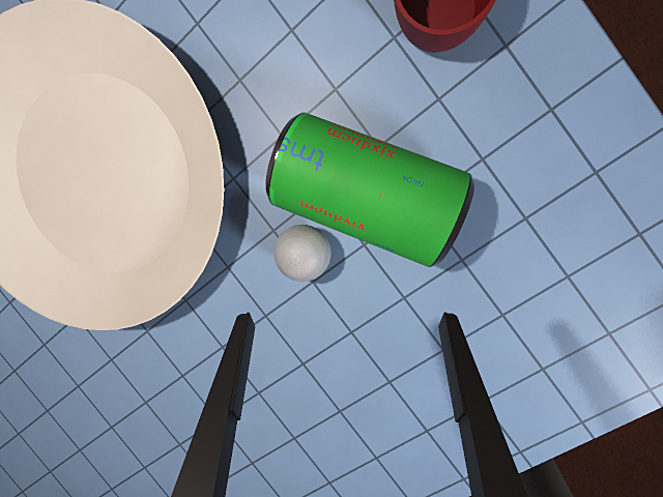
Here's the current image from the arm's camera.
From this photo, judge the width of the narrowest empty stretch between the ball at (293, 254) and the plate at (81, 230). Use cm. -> 4
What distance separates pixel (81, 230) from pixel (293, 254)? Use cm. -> 21
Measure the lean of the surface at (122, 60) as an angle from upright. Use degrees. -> 59
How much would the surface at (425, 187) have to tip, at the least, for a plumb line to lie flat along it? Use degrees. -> 63
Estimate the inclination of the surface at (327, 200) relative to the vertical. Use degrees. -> 68
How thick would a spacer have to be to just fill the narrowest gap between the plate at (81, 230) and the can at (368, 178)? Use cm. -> 4
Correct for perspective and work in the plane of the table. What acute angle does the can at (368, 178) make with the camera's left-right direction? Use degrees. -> 20
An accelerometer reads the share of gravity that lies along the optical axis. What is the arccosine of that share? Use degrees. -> 15
